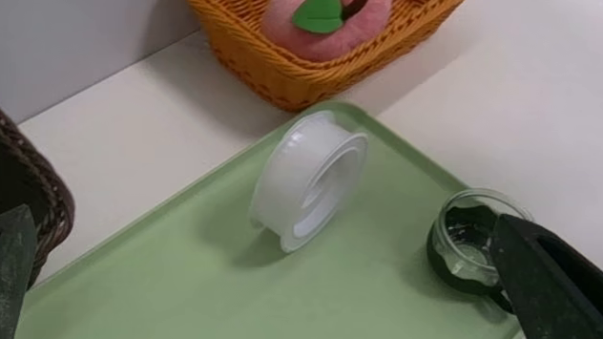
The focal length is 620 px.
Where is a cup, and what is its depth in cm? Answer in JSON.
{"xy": [467, 217], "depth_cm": 49.6}
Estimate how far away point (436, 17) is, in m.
0.56
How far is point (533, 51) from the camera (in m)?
0.67
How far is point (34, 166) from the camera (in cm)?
41.3
